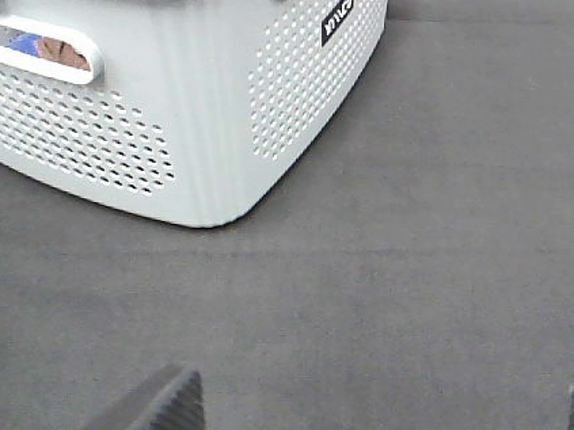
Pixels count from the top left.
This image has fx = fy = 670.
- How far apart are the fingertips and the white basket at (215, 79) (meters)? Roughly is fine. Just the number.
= 0.31
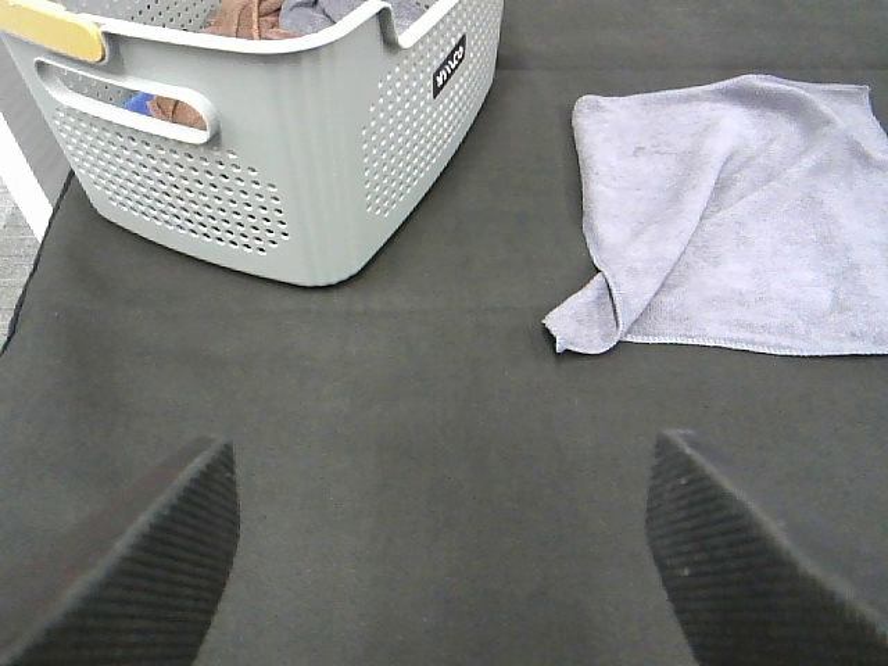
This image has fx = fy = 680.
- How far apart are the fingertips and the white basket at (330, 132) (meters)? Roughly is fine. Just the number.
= 0.30
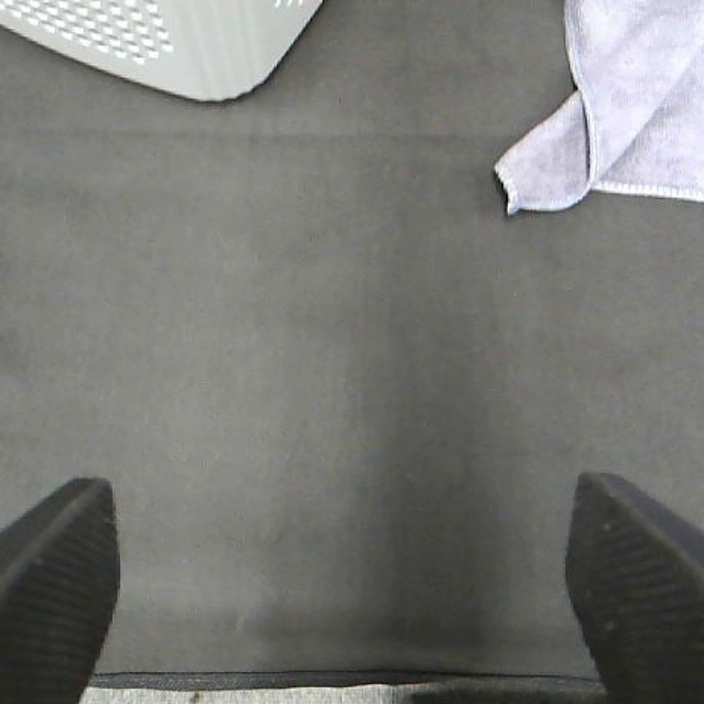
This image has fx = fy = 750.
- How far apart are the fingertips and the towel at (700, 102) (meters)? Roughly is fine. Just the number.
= 0.40
